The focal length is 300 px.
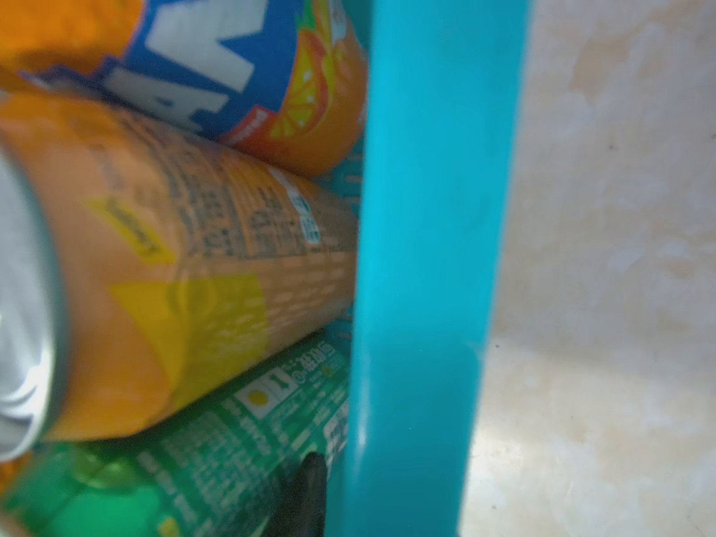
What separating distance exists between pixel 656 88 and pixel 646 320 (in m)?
0.074

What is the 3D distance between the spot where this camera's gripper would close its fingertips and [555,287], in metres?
0.094

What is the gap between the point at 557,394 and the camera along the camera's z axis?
121 millimetres

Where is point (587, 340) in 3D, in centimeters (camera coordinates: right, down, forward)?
(8.9, 2.6, 11.6)

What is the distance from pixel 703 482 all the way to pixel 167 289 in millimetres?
184

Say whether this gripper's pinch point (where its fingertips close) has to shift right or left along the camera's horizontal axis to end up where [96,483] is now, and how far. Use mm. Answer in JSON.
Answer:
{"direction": "left", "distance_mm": 55}

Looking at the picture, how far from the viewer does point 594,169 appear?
0.110 m

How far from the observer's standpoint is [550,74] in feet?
0.369

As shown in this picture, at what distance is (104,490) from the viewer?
0.059m

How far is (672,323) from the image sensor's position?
0.106 metres

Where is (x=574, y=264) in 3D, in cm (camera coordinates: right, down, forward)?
(8.3, -0.1, 11.5)

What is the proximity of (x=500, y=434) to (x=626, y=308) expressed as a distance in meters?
0.069

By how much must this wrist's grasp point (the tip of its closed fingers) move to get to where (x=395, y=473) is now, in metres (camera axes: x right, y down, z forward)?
(0.005, -0.024, -0.045)

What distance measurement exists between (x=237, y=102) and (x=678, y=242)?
0.478 ft

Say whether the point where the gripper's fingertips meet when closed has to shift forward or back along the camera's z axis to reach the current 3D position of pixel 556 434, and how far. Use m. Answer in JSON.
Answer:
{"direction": "forward", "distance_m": 0.030}

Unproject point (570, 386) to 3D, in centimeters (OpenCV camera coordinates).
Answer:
(8.6, 4.5, 11.9)

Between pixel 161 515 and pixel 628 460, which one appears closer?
pixel 161 515

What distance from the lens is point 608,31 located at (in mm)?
106

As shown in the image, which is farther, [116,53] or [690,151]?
[690,151]

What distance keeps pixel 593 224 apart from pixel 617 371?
0.053m

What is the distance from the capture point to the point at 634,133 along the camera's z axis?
4.14 inches

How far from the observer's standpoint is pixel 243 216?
7.2 centimetres

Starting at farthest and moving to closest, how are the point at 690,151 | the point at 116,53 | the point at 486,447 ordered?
the point at 486,447 > the point at 690,151 > the point at 116,53

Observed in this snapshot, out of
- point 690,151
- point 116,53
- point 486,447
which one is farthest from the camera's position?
point 486,447

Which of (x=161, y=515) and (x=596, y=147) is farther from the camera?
(x=596, y=147)

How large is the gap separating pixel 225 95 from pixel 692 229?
0.491 ft

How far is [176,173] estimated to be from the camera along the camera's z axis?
6.2 cm
